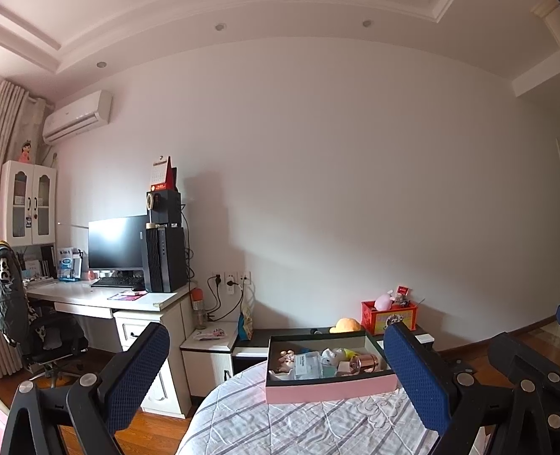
Q1. What's the camera depth reading for the pale blue packet seen at (307, 366) in m? Use a full sentence.
A1. The pale blue packet seen at (307, 366) has a depth from the camera of 0.48 meters.

Q2. i need the depth for the white desk seen at (112, 298)
Measure in m. Use a full sentence.
A2. The white desk seen at (112, 298) lies at roughly 1.15 meters from the camera.

Q3. How much distance separates the camera from the rose-gold cylinder seen at (366, 363) in m? Use a full sentence.
A3. The rose-gold cylinder seen at (366, 363) sits 0.48 meters from the camera.

